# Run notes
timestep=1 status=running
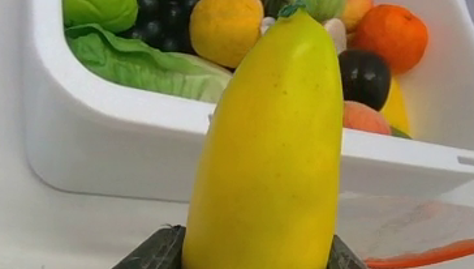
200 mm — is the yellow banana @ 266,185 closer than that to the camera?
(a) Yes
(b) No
(a) Yes
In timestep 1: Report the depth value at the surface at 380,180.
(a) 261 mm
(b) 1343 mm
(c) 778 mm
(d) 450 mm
(d) 450 mm
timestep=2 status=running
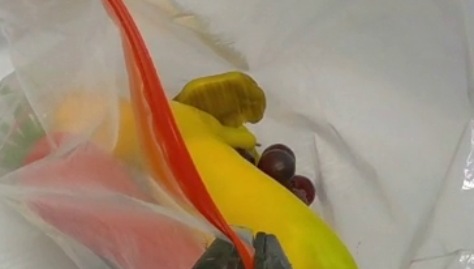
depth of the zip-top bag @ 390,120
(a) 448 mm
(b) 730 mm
(a) 448 mm
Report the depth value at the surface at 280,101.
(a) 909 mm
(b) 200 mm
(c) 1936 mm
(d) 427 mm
(d) 427 mm
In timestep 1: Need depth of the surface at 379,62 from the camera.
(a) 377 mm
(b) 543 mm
(b) 543 mm
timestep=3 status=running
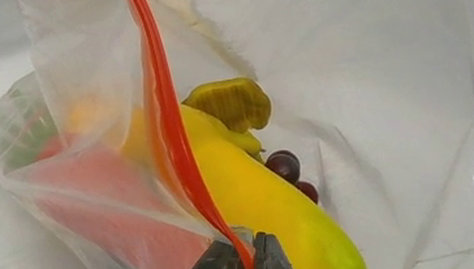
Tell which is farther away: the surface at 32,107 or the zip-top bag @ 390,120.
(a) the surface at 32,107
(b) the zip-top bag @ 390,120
(b) the zip-top bag @ 390,120
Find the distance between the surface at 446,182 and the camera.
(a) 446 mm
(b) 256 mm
(a) 446 mm
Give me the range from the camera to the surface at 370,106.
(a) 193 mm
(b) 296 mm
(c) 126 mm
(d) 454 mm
(d) 454 mm
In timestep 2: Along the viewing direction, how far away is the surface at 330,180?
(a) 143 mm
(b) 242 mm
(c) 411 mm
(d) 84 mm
(c) 411 mm
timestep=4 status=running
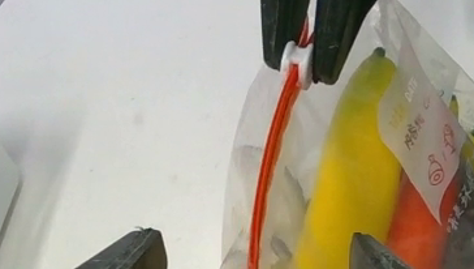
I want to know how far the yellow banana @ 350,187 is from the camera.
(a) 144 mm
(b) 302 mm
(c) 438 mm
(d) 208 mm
(d) 208 mm
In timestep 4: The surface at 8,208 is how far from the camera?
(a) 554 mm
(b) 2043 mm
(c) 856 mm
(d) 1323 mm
(a) 554 mm
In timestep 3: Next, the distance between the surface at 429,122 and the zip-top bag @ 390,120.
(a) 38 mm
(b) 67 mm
(a) 38 mm
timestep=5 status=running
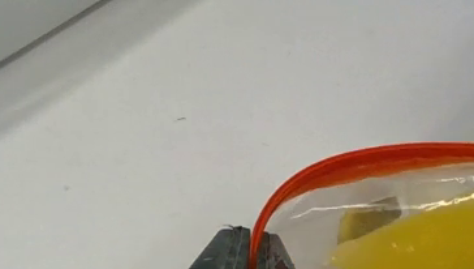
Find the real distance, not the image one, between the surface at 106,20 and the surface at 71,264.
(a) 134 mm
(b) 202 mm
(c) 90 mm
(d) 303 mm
(b) 202 mm
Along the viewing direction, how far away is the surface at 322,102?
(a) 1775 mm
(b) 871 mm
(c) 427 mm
(c) 427 mm
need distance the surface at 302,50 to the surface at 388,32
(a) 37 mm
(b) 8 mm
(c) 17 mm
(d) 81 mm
(d) 81 mm
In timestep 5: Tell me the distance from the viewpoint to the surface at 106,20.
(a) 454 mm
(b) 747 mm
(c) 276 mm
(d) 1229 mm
(a) 454 mm
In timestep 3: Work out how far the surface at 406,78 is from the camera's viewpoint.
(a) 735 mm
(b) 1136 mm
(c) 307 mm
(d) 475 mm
(d) 475 mm
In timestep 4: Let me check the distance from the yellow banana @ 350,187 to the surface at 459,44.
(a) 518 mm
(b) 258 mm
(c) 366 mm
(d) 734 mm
(c) 366 mm
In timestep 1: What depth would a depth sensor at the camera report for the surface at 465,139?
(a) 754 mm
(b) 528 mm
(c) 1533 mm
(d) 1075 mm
(b) 528 mm
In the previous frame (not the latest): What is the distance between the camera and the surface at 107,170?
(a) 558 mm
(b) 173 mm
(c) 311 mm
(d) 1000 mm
(a) 558 mm
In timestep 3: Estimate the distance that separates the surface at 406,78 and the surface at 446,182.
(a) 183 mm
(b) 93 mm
(b) 93 mm
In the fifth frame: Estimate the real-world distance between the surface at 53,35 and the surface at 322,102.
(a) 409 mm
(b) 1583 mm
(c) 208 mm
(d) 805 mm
(c) 208 mm
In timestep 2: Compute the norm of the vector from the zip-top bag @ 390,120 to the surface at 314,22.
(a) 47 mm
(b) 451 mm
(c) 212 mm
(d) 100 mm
(d) 100 mm
